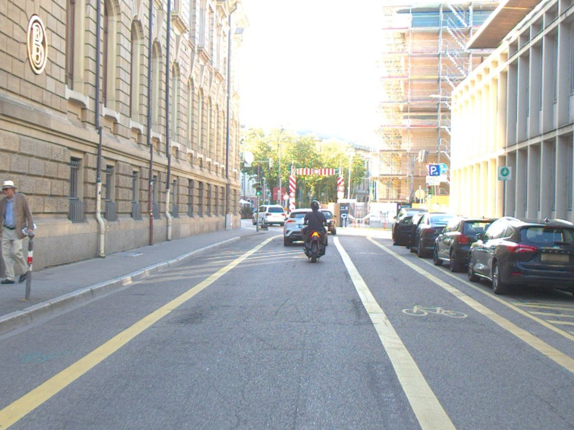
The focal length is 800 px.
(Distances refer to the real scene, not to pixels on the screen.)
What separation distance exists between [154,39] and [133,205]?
6.86m

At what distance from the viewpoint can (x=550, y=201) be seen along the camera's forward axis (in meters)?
29.9

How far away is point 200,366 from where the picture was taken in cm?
767

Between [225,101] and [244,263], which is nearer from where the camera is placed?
[244,263]

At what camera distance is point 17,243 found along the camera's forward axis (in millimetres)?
14394

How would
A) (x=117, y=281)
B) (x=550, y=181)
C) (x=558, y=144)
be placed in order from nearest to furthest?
(x=117, y=281) < (x=558, y=144) < (x=550, y=181)

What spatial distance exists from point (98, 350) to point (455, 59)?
215 feet

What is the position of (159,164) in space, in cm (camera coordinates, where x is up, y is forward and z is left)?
(189, 3144, 504)

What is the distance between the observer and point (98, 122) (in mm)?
22197

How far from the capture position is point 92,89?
2186 centimetres

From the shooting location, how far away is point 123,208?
25396 millimetres

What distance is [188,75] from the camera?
126 ft

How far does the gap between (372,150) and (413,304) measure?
60724mm

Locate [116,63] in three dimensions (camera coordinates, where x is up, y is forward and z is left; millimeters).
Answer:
(4558, 25041, 5370)

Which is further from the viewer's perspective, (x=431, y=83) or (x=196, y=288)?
(x=431, y=83)

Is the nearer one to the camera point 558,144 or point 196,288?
point 196,288

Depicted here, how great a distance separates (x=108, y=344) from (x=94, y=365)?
1225mm

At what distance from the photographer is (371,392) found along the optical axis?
265 inches

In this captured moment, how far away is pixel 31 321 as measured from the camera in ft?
36.0

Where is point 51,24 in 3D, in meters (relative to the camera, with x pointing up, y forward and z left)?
(4.19, 18.24, 5.43)

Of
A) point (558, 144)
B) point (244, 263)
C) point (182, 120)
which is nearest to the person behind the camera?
point (244, 263)

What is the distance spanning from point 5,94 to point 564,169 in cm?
1958

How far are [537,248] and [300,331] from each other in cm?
706
